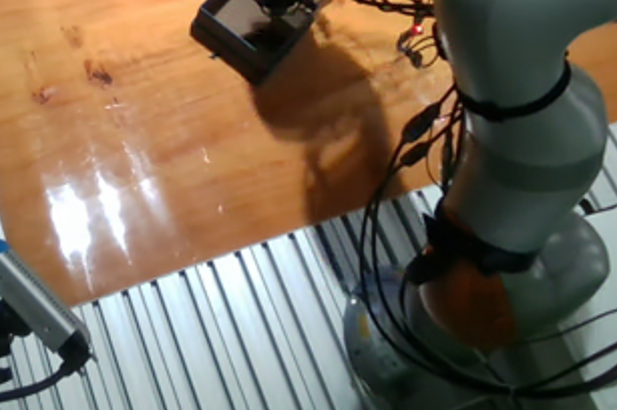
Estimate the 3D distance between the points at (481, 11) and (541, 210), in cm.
24.2
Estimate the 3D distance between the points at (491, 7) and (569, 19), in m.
0.069
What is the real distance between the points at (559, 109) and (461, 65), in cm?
9.8
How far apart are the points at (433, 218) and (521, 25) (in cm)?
29.2
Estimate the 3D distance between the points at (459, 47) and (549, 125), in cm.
11.8
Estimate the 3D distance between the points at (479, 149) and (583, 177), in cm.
9.9
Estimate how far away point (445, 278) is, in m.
0.951
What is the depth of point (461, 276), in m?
0.938
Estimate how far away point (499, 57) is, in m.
0.785
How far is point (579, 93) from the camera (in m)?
0.835
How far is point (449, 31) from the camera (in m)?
0.806
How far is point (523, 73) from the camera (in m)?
0.794
